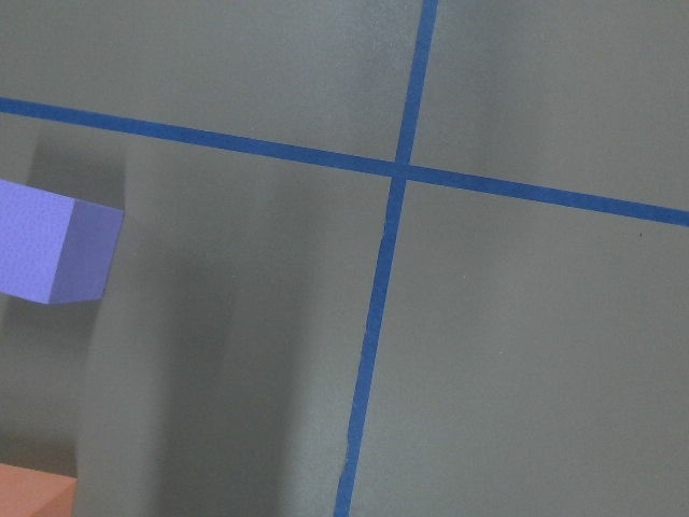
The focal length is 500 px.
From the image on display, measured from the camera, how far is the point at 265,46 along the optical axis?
0.34 metres

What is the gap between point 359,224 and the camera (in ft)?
1.09

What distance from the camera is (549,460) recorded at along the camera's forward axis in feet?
1.08

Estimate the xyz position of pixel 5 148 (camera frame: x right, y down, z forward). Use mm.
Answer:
(-229, -74, 335)

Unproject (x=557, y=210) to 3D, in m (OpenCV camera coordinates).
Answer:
(0.142, -0.031, 0.332)

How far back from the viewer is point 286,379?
0.33 m

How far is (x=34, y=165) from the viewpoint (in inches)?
13.17

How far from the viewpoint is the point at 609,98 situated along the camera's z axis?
1.093 feet

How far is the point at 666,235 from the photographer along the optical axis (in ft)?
1.09

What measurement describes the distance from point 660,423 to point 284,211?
28.7 centimetres

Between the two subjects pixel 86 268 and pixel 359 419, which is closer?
pixel 86 268

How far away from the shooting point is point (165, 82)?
33.5 cm

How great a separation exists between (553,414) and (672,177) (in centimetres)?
17.7

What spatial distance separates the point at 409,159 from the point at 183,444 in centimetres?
24.2

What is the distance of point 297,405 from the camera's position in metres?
0.33

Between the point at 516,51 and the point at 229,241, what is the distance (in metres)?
0.23

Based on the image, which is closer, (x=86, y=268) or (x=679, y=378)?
(x=86, y=268)

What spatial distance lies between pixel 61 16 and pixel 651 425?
1.586 feet

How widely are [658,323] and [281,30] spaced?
32.0 cm

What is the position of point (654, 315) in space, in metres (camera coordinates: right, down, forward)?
(0.206, 0.039, 0.330)
